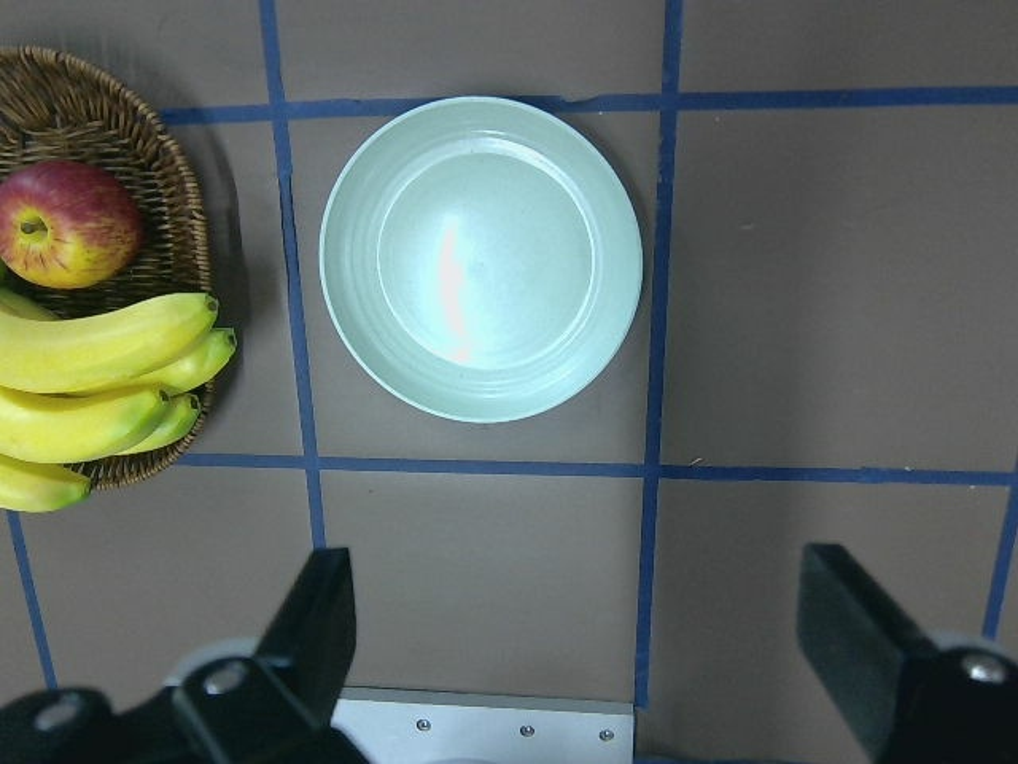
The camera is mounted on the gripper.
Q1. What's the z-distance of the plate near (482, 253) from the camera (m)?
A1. 0.469 m

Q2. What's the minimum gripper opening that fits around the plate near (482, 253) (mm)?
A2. 198 mm

